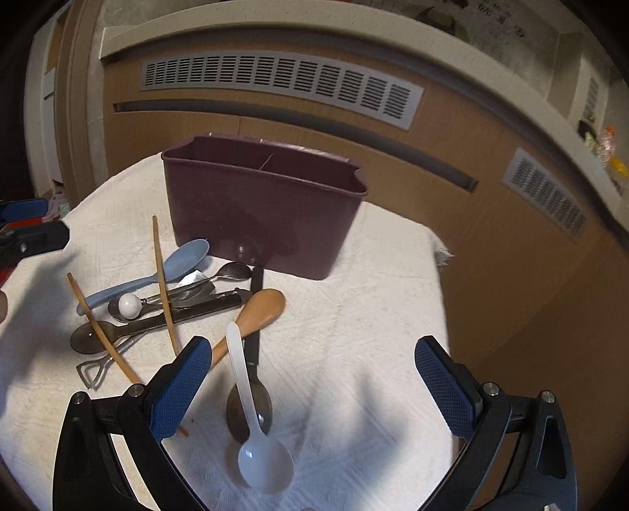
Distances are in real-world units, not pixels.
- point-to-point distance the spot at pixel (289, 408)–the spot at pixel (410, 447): 11cm.
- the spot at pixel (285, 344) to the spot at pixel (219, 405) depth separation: 5cm.
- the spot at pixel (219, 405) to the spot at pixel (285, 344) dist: 7cm.
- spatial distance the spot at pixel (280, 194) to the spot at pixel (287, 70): 29cm.
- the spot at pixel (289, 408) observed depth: 16cm.
